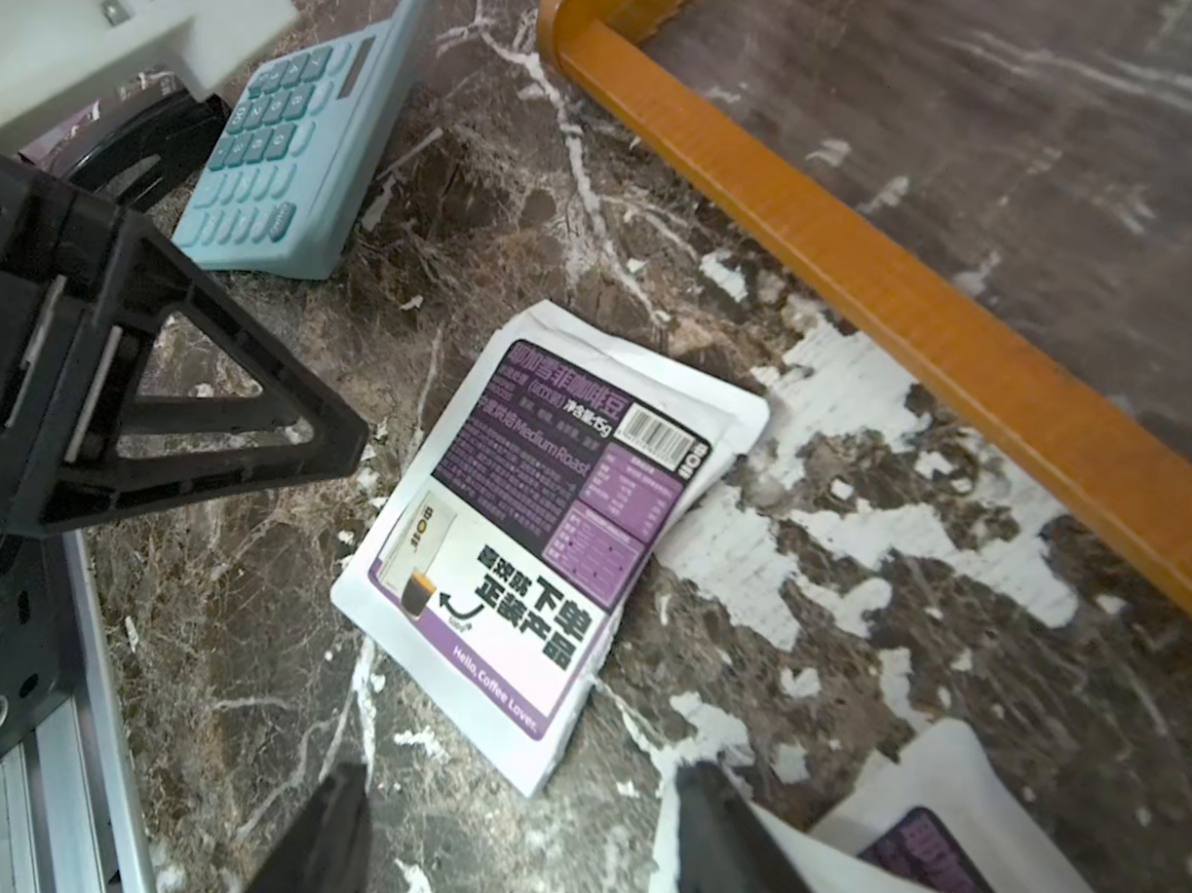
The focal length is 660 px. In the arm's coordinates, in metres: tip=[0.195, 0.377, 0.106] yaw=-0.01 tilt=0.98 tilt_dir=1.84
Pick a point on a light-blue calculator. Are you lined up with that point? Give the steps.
Light-blue calculator: at (274, 204)
Where the gripper would land if lowered straight down: (660, 792)
Offset right in the picture ≈ -0.143 m
Offset up in the picture ≈ 0.214 m
Picture right, in the arm's axes = (cos(yaw), sin(yaw)) = (cos(-0.01), sin(-0.01)) = (1.000, -0.010)
Picture up, in the arm's axes = (-sin(yaw), cos(yaw)) = (0.010, 1.000)
Move = offset right × picture right + offset up × picture up = -0.143 × (1.000, -0.010) + 0.214 × (0.010, 1.000) = (-0.141, 0.215) m
Target = tip + move = (0.195, 0.377) + (-0.141, 0.215) = (0.054, 0.592) m
Distance to move = √((-0.141)² + 0.215²) = 0.257 m
Lined up (within 0.02 m)? 0.257 ≥ 0.02, so no
